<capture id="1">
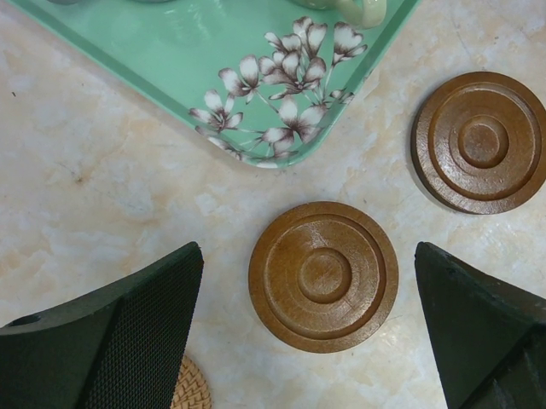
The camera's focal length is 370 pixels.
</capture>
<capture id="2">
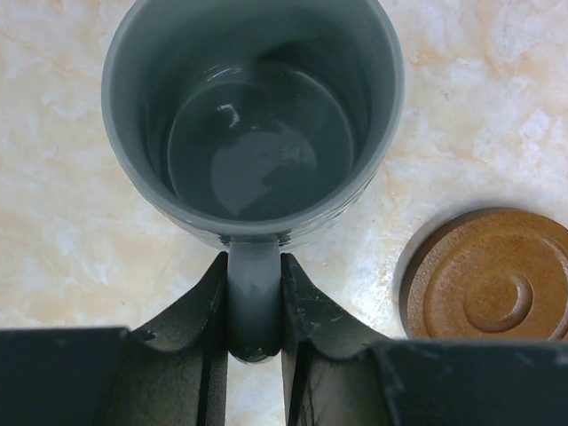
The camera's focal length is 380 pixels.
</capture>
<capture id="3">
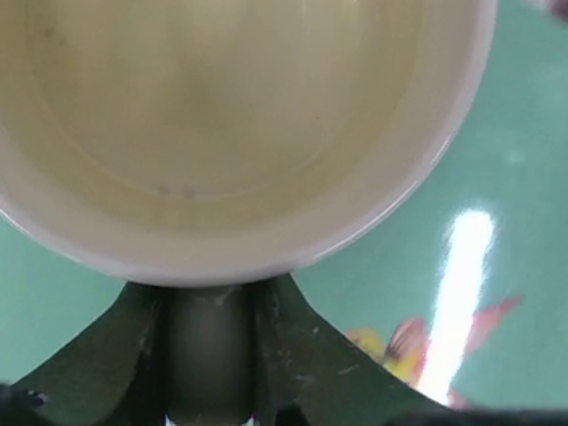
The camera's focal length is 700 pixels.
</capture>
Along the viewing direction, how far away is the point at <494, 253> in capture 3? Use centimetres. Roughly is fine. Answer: 21
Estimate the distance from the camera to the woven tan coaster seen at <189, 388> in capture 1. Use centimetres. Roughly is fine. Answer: 27
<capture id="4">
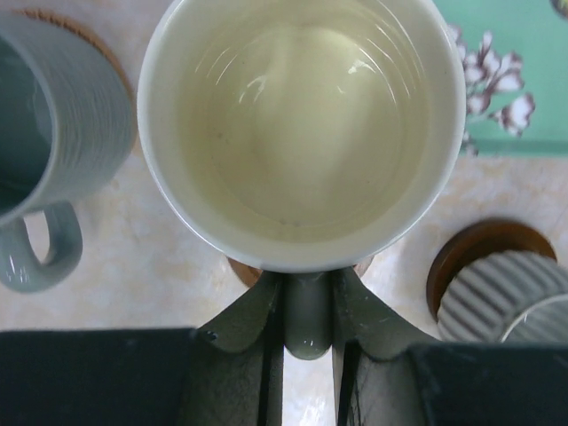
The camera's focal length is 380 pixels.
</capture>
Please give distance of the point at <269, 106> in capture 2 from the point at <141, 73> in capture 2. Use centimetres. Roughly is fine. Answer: 5
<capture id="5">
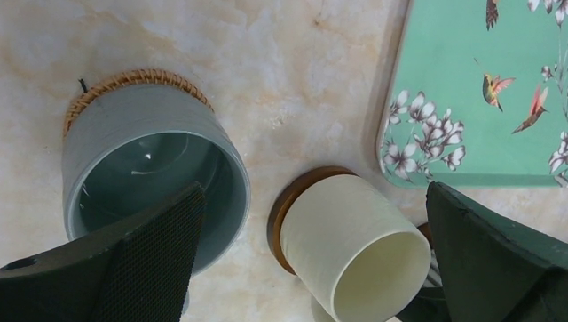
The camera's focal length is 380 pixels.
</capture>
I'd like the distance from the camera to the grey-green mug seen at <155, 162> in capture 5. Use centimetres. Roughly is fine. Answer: 28
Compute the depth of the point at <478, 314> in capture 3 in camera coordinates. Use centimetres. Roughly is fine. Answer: 21
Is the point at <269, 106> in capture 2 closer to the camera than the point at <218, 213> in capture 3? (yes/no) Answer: No.
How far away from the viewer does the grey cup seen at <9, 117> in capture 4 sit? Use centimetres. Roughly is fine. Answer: 23
